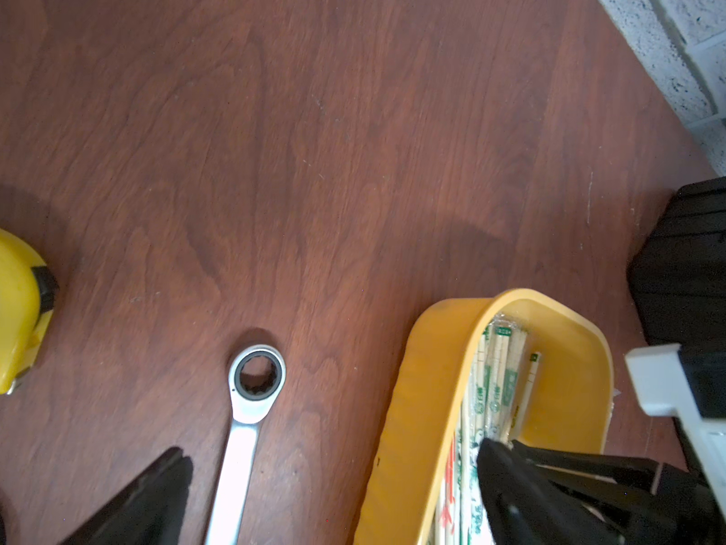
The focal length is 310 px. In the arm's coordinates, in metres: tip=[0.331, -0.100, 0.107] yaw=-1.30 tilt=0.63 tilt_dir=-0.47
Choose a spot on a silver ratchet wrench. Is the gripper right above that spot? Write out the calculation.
Silver ratchet wrench: at (252, 398)
Where the gripper would land: (272, 370)
Offset right in the picture ≈ -0.011 m
Offset up in the picture ≈ -0.013 m
Picture right, in the arm's axes = (cos(yaw), sin(yaw)) = (cos(-1.30), sin(-1.30)) = (0.267, -0.964)
Picture up, in the arm's axes = (-sin(yaw), cos(yaw)) = (0.964, 0.267)
Move = offset right × picture right + offset up × picture up = -0.011 × (0.267, -0.964) + (-0.013) × (0.964, 0.267) = (-0.015, 0.007) m
Target = tip + move = (0.331, -0.100) + (-0.015, 0.007) = (0.316, -0.093) m
Length of the move = √((-0.015)² + 0.007²) = 0.017 m
Lined up (within 0.02 m)? 0.017 < 0.02, so yes
